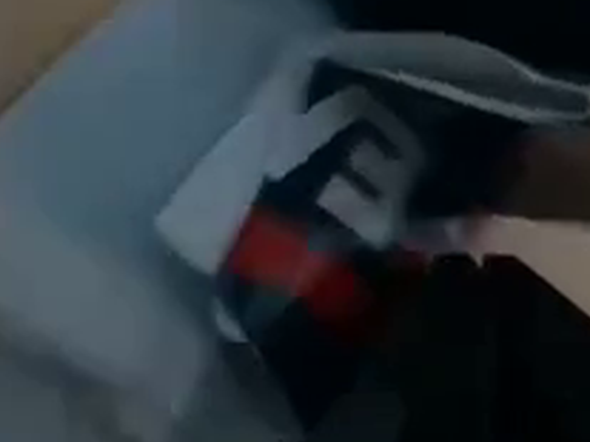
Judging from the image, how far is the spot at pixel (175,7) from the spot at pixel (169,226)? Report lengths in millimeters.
23 millimeters.
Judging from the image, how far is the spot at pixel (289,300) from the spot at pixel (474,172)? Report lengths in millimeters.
27 millimeters.
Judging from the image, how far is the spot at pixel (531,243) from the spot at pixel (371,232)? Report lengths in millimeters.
30 millimeters.
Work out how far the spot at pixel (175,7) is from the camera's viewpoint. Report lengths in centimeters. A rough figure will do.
10 centimeters.
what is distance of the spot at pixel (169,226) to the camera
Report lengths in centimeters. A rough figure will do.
10 centimeters.
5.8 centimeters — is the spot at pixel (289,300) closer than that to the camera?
No.
